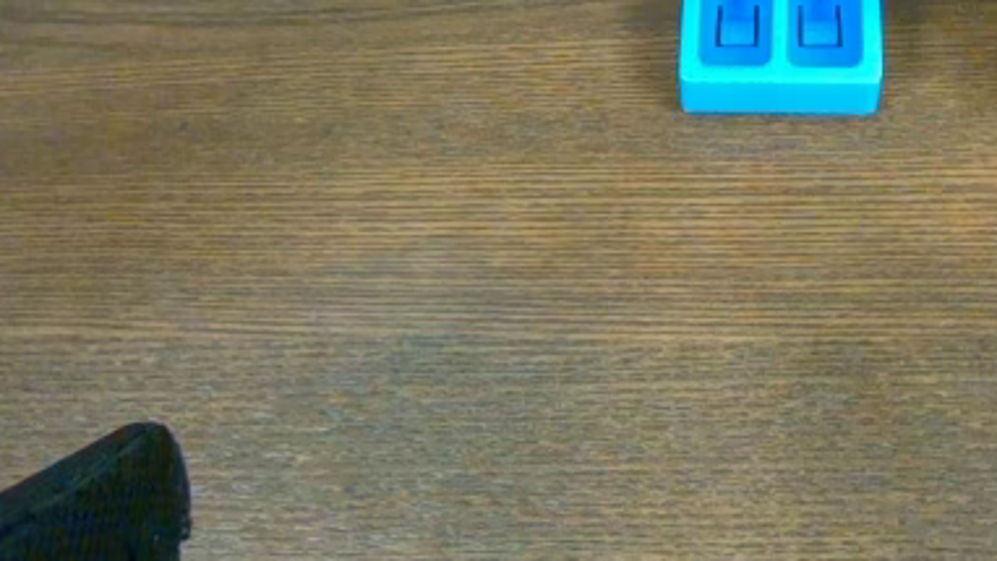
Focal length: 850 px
How much do I need to move up or down, in my own frame, to center the gripper on the smooth blue plastic case @ (784, 16) (cm)? Answer in a sentence. The up/down move of the end effector in its own frame that lines it up with the smooth blue plastic case @ (784, 16) is 0.8 centimeters up.
How far ahead along the tool axis is the smooth blue plastic case @ (784, 16) from the TCP (cm)? Answer in a sentence. Moving straight along its axis, the tool tip reaches the level of the smooth blue plastic case @ (784, 16) after 14.9 centimeters.
How far must I translate sideways so my jaws align with the smooth blue plastic case @ (784, 16) (cm)? Answer in a sentence. The TCP must translate sideways to align with the smooth blue plastic case @ (784, 16), by 4.7 centimeters to the right.
